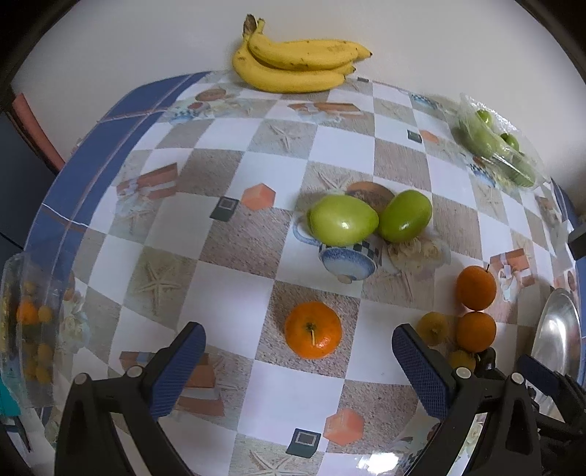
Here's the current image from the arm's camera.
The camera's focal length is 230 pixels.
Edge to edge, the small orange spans 3.5 centimetres.
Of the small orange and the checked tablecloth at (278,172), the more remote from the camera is the checked tablecloth.
